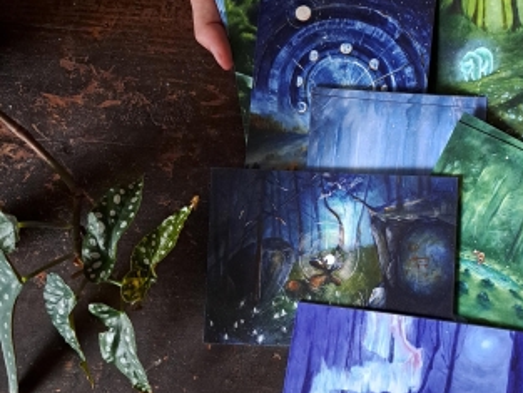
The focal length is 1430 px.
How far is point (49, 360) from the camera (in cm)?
82.8
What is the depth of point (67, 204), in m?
0.84
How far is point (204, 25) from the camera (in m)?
0.85
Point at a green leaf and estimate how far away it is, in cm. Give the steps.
Location: (152, 255)
Edge pixels: (124, 300), (194, 198)
Span in pixels = √((194 - 124)² + (300 - 198)²) = 124 px
True span ≈ 7.0 cm
Distance = focal length · true span / span in pixels = 1430 · 7.0 / 124 = 80.7 cm
